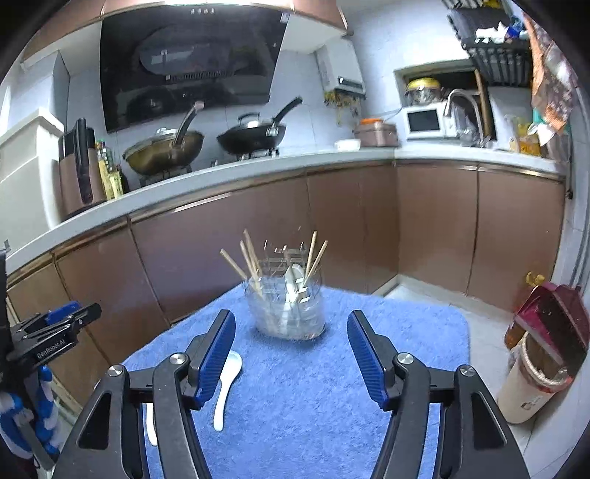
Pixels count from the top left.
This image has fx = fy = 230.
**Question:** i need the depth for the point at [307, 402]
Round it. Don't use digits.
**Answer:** Twenty-eight centimetres

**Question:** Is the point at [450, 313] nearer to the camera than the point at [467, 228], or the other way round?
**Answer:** The point at [450, 313]

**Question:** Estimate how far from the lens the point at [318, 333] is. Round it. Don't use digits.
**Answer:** Forty centimetres

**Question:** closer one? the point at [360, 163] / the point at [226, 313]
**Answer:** The point at [226, 313]

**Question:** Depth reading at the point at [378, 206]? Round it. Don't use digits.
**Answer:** One hundred one centimetres

